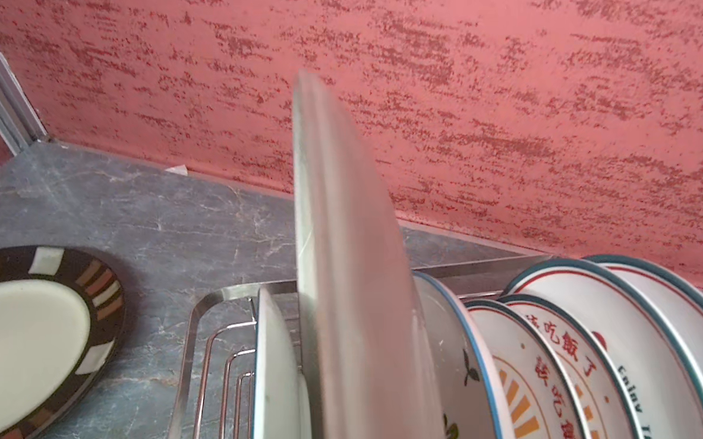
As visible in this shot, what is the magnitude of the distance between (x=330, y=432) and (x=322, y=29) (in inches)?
16.67

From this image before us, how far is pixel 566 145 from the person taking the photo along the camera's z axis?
0.410 metres

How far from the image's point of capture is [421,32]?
39.8 cm

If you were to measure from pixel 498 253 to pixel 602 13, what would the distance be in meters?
0.256

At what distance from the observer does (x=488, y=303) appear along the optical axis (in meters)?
0.238

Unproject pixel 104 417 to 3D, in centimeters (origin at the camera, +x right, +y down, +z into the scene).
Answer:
(-20.0, 15.6, 35.6)

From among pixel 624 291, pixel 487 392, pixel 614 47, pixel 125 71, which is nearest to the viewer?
pixel 487 392

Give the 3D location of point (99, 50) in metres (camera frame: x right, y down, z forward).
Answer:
(-0.293, -0.185, 0.553)

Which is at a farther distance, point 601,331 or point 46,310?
point 46,310

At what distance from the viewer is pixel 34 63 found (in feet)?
1.982

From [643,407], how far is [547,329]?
6.7cm

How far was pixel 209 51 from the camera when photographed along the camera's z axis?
497 mm

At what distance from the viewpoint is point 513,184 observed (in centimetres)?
46.0

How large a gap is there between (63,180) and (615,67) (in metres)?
0.653

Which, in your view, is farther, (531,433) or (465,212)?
(465,212)

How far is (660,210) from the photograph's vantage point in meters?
0.414

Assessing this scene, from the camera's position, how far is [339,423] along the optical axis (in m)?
0.066
